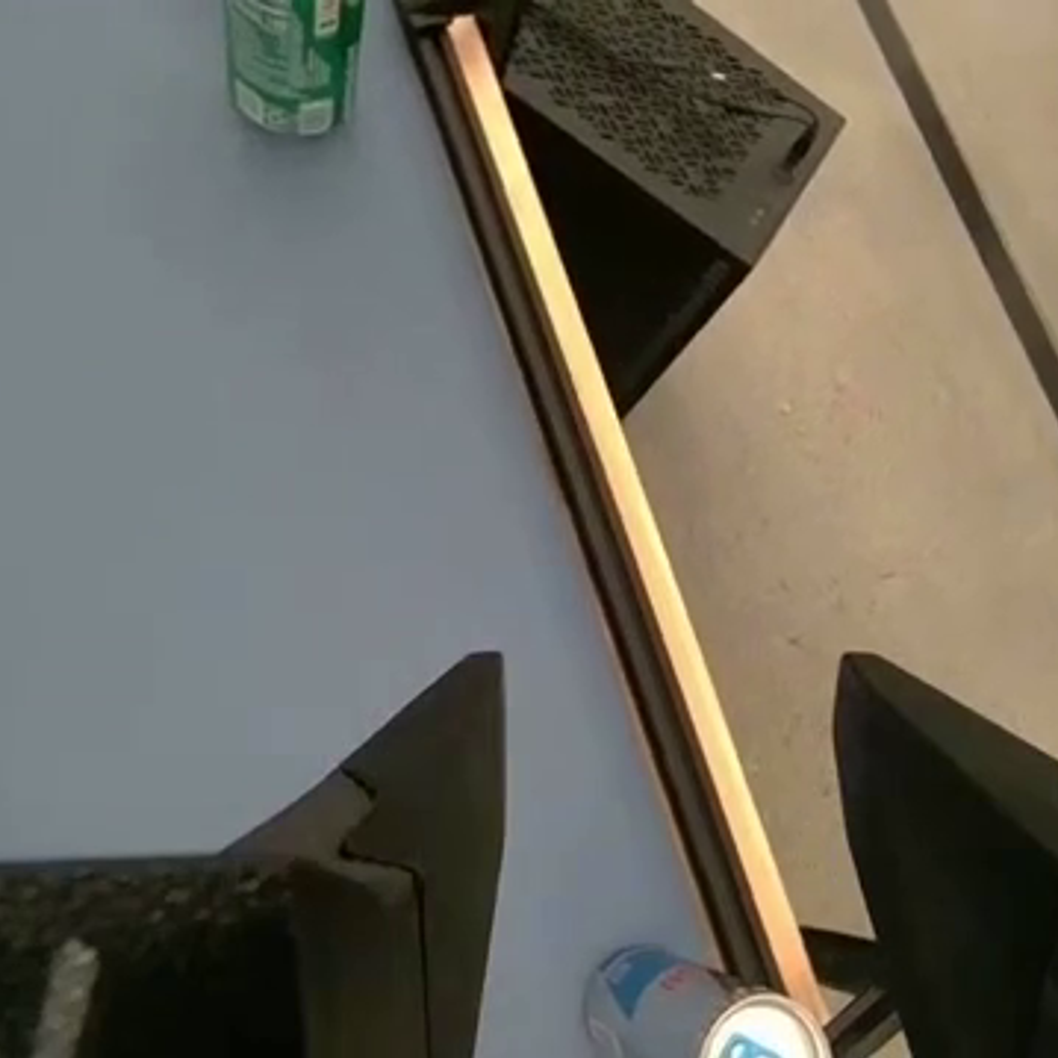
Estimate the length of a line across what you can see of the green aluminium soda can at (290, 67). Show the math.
True size ≈ 6.2 cm
Edges: (228, 67), (355, 67)
Size in the image = 355 - 228 = 127 px
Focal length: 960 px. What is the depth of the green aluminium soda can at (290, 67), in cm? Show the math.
Depth = focal length × true size / size in the image = 960 × 6.2 / 127 = 46.9 cm
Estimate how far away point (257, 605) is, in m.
0.453
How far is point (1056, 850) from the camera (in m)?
0.064
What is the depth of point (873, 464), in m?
1.677
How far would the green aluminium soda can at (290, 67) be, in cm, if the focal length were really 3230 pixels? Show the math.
Depth = focal length × true size / size in the image = 3230 × 6.2 / 127 = 157.7 cm
